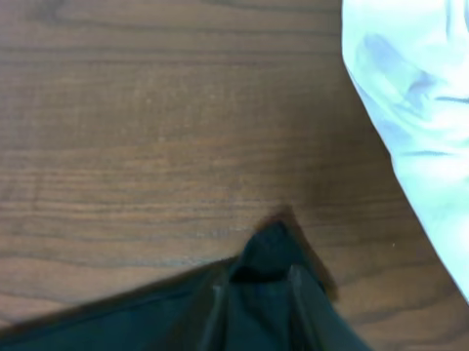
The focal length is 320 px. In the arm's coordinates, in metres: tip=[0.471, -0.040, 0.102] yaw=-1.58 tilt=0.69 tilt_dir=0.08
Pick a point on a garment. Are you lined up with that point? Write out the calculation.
Garment: at (250, 305)
Where the gripper would land if lowered straight down: (268, 273)
Gap right in the picture ~ -0.011 m
Gap up in the picture ~ -0.019 m
Picture right, in the arm's axes = (cos(yaw), sin(yaw)) = (cos(-1.58), sin(-1.58)) = (-0.009, -1.000)
Picture up, in the arm's axes = (-sin(yaw), cos(yaw)) = (1.000, -0.009)
Move = gap right * picture right + gap up * picture up = -0.011 * (-0.009, -1.000) + (-0.019) * (1.000, -0.009) = (-0.019, 0.011) m
New position = tip + move = (0.471, -0.040) + (-0.019, 0.011) = (0.452, -0.029) m
Distance to move = sqrt((-0.019)**2 + 0.011**2) = 0.022 m
Lined up (within 0.02 m)? 0.022 >= 0.02, so no
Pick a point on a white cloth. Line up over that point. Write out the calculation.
White cloth: at (458, 63)
Where the gripper would land if lowered straight down: (268, 273)
Gap right in the picture ~ 0.117 m
Gap up in the picture ~ 0.124 m
Picture right, in the arm's axes = (cos(yaw), sin(yaw)) = (cos(-1.58), sin(-1.58)) = (-0.009, -1.000)
Picture up, in the arm's axes = (-sin(yaw), cos(yaw)) = (1.000, -0.009)
Move = gap right * picture right + gap up * picture up = 0.117 * (-0.009, -1.000) + 0.124 * (1.000, -0.009) = (0.123, -0.118) m
New position = tip + move = (0.471, -0.040) + (0.123, -0.118) = (0.594, -0.158) m
Distance to move = sqrt(0.123**2 + (-0.118)**2) = 0.170 m
Lined up before moving (within 0.02 m)? 0.170 >= 0.02, so no
